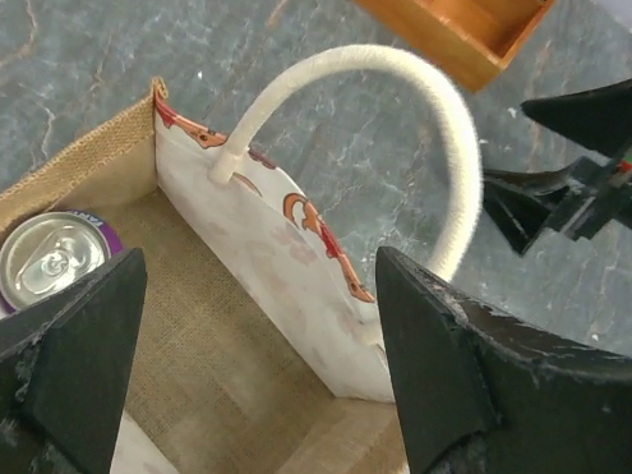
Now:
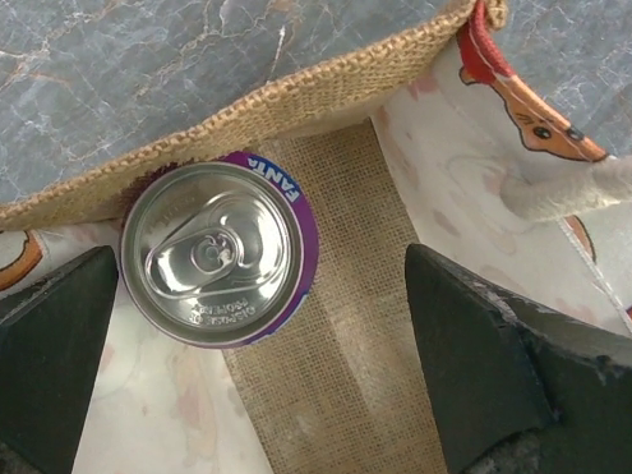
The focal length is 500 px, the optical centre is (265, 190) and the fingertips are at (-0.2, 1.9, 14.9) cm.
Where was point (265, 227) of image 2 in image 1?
[86, 244]
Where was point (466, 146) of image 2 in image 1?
[194, 165]
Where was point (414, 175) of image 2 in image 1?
[189, 205]
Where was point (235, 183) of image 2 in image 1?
[63, 224]
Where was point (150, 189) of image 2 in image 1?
[14, 233]
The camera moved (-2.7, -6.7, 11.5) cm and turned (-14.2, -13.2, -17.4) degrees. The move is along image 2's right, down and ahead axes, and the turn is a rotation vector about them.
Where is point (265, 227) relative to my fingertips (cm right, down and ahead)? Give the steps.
Same point in image 1: (86, 244)
Lens distortion: small
Corrected for the turn = (86, 244) rotated by (14.2, 13.2, 17.4) degrees = (216, 84)
Parallax in y = 84 − 227 = -143 px
Pixels from centre = 84 − 190 = -106 px
Depth = (focal length × move down − pixels from centre × move ahead) ÷ parallax = (500 × (-6.7) − (-106) × 11.5) ÷ (-143) = (-3350 − (-1219)) ÷ (-143) = -2131 ÷ (-143) = 14.9 cm
Right of the camera = (x − centre x) × depth ÷ focal length = (265 − 265) × 14.9 ÷ 500 = 0.0 cm
Down from the camera = (y − centre y) × depth ÷ focal length = (227 − 190) × 14.9 ÷ 500 = 1.1 cm
Offset = (right, down, depth) − fingertips = (0.0, 1.1, 14.9) − (-0.2, 1.9, 14.9) = (0.2, -0.8, 0.0) cm
Is that point where the fingertips would close? maybe
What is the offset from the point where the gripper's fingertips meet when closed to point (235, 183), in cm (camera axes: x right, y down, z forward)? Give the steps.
Same point in image 1: (63, 224)
Lens distortion: small
Corrected for the turn = (63, 224) rotated by (14.2, 13.2, 17.4) degrees = (201, 59)
Parallax in y = 59 − 183 = -124 px
Pixels from centre = 59 − 190 = -131 px
Depth = (focal length × move down − pixels from centre × move ahead) ÷ parallax = (500 × (-6.7) − (-131) × 11.5) ÷ (-124) = (-3350 − (-1506.5)) ÷ (-124) = -1843.5 ÷ (-124) = 14.9 cm
Right of the camera = (x − centre x) × depth ÷ focal length = (235 − 265) × 14.9 ÷ 500 = -0.9 cm
Down from the camera = (y − centre y) × depth ÷ focal length = (183 − 190) × 14.9 ÷ 500 = -0.2 cm
Offset = (right, down, depth) − fingertips = (-0.9, -0.2, 14.9) − (-0.2, 1.9, 14.9) = (-0.7, -2.1, 0.0) cm
Is that point where the fingertips would close? no
